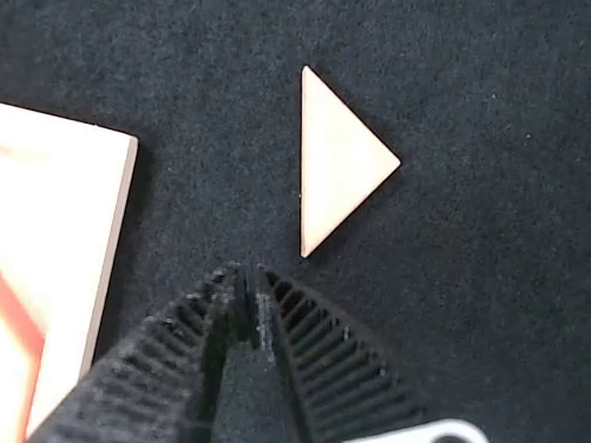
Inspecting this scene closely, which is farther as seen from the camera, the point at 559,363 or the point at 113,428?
the point at 559,363

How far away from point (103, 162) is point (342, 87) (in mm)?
66

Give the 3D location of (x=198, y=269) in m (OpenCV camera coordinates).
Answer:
(-0.026, 0.013, 0.144)

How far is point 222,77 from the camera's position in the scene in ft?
0.467

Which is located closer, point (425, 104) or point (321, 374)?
point (321, 374)

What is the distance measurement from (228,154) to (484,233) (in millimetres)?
73

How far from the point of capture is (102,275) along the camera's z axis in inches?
5.48

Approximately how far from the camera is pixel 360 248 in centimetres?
14.7

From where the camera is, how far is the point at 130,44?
14.1cm

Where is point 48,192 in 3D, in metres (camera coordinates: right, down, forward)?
(-0.065, -0.008, 0.142)

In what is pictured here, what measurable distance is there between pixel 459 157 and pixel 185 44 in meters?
0.080

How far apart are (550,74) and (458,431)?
10.9 centimetres

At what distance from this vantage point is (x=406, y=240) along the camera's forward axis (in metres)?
0.147

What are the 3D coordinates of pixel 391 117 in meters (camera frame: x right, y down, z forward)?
(0.026, -0.028, 0.145)

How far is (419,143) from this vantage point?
0.146 metres

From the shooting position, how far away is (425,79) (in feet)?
0.477

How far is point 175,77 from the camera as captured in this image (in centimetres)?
14.2

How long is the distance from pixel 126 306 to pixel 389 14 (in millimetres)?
106

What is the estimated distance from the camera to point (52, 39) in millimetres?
140

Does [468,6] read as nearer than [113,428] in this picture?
No

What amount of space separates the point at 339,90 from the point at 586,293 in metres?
0.089
